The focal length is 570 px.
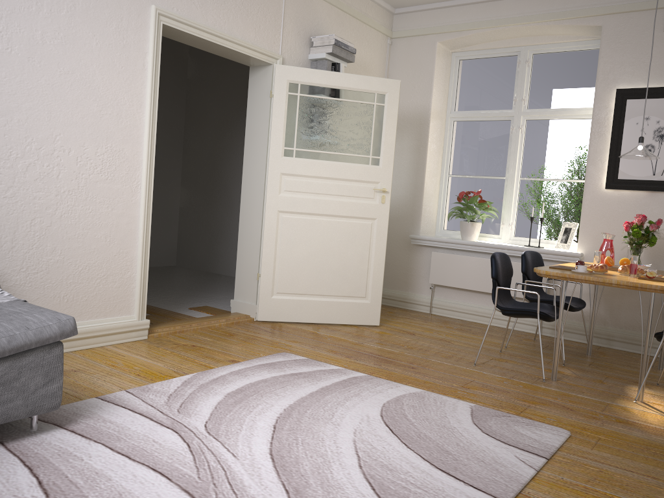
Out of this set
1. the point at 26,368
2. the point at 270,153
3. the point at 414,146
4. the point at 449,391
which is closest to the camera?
the point at 26,368

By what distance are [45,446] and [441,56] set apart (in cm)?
520

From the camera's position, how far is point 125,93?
3.73 m

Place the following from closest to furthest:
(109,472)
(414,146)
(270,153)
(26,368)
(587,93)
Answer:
(109,472) < (26,368) < (270,153) < (587,93) < (414,146)

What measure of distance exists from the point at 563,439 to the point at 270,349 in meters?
2.06

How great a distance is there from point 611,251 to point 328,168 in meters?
2.39

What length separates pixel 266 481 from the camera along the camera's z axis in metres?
2.13

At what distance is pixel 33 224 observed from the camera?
3.34 metres

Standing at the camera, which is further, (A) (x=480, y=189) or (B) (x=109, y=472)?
(A) (x=480, y=189)

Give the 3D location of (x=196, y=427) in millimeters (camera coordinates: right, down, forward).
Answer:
(-706, 795, 2565)

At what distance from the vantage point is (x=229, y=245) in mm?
7729

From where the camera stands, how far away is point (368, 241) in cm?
505

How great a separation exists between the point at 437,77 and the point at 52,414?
4839 mm

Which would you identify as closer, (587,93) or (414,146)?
(587,93)

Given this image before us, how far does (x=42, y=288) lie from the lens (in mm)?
3429

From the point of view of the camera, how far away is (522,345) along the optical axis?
16.0 feet

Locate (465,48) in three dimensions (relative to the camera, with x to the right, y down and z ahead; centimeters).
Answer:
(118, -214, 613)

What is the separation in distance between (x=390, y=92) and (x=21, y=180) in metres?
2.95

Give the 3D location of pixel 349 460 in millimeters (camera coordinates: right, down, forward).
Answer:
(-21, 867, 2360)

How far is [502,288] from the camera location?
4.00 metres

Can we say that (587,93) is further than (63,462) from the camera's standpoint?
Yes

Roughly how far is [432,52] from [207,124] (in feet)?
11.4

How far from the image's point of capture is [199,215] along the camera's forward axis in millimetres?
8063
